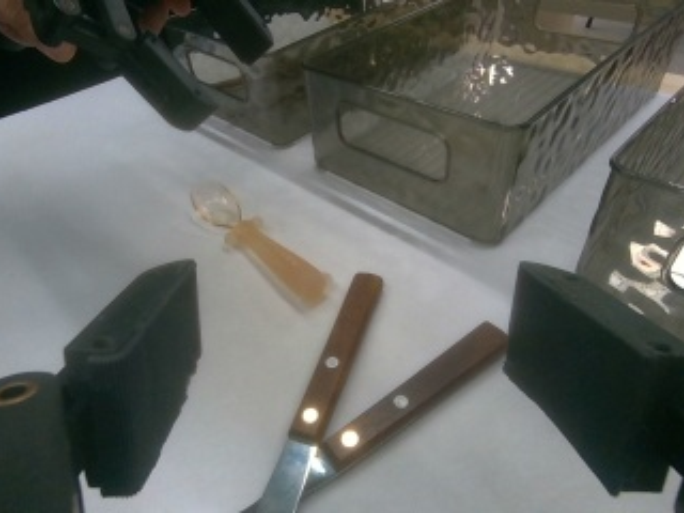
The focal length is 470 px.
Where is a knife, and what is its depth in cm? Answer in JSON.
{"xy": [405, 405], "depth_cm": 19.2}
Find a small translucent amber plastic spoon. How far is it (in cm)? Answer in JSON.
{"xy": [293, 272], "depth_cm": 26.8}
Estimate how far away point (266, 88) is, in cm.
34.3
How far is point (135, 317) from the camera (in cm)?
7.8
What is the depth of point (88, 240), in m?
0.313
